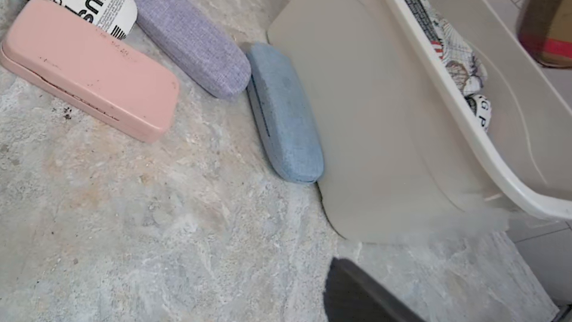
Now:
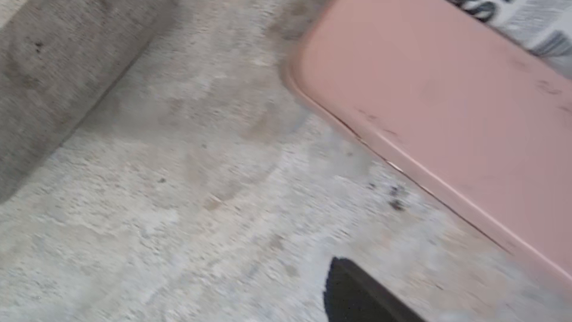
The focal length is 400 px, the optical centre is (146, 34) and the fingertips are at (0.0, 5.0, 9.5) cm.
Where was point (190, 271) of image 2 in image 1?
out of view
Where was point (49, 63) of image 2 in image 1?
out of view
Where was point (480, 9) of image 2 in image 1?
[87, 17]
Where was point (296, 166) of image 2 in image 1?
[11, 106]
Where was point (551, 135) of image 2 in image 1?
[118, 62]
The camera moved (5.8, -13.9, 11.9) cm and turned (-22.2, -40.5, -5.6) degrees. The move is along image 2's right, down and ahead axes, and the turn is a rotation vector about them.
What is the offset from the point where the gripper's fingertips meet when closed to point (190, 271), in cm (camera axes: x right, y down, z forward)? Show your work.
Same point in image 1: out of view, so can't triangulate
Estimated depth ≈ 19.5 cm
Right of the camera ≈ 2.2 cm
Down from the camera ≈ 10.8 cm
Offset = (right, down, depth) - fingertips = (2.2, 10.8, 19.5) - (0.0, 5.0, 9.5) = (2.2, 5.8, 10.0) cm
Would closing now pinch that exact spot? no
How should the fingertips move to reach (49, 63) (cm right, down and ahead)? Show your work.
Same point in image 1: out of view, so can't triangulate
Estimated depth ≈ 19.1 cm
Right of the camera = (x - centre x) × depth / focal length = (49 - 146) × 19.1 / 400 = -4.6 cm
Down from the camera = (y - centre y) × depth / focal length = (63 - 34) × 19.1 / 400 = 1.4 cm
Offset = (right, down, depth) - fingertips = (-4.6, 1.4, 19.1) - (0.0, 5.0, 9.5) = (-4.6, -3.6, 9.6) cm
Would closing now pinch that exact spot? no
